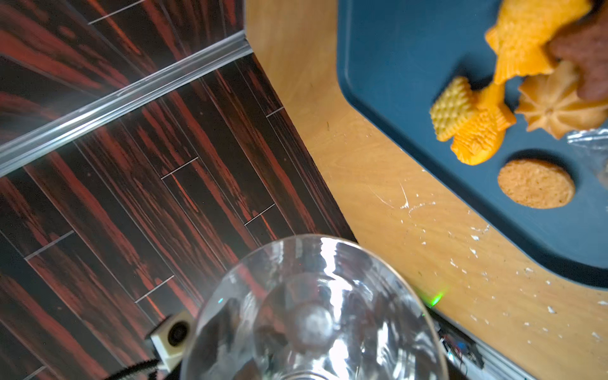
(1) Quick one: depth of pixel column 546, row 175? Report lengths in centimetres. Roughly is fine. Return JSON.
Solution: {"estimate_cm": 15}
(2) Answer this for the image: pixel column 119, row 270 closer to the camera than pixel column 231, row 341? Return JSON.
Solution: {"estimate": false}
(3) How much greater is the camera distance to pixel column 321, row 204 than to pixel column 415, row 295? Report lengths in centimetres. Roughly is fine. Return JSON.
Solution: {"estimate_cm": 62}
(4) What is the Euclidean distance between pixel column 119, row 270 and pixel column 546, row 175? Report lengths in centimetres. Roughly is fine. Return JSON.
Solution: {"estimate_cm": 82}
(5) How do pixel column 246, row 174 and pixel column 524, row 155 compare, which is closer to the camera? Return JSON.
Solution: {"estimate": "pixel column 524, row 155"}
